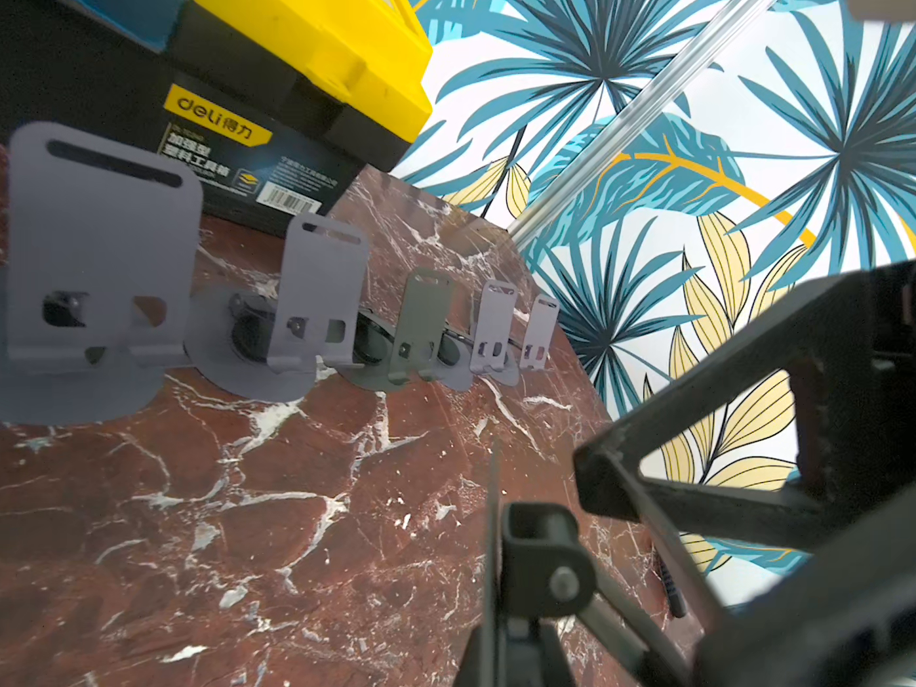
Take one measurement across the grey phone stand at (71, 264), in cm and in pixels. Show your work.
Physical size ≈ 12.2 cm
Opposite edges: (23, 423), (109, 141)
Apparent size = √((109 - 23)² + (423 - 141)²) = 295 px
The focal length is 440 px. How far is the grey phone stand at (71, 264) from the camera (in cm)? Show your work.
Depth = focal length × physical size / apparent size = 440 × 12.2 / 295 = 18.2 cm
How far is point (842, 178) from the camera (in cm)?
60.8
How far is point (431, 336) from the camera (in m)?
0.36
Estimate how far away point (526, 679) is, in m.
0.07
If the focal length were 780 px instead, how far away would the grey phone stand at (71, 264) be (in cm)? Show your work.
Depth = focal length × physical size / apparent size = 780 × 12.2 / 295 = 32.3 cm
